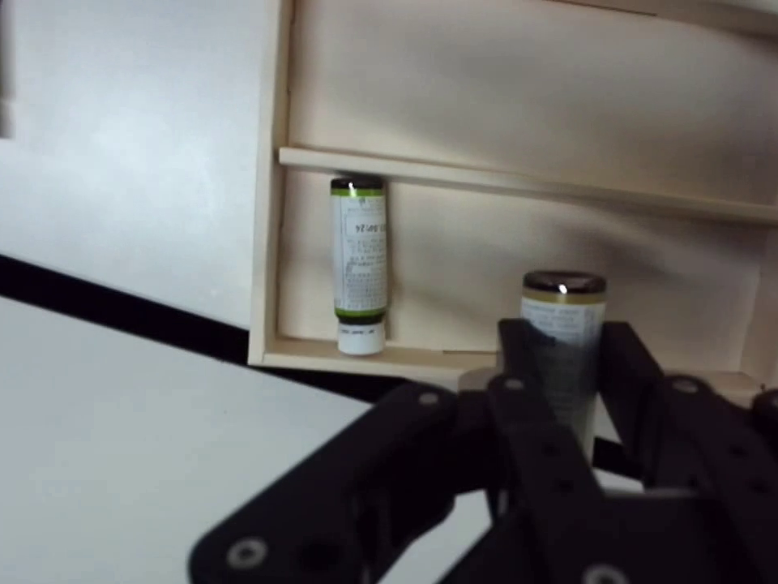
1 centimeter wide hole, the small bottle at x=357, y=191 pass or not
No
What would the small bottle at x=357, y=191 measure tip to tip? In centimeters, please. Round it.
8 centimeters
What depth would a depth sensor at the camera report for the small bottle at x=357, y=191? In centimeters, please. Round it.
26 centimeters
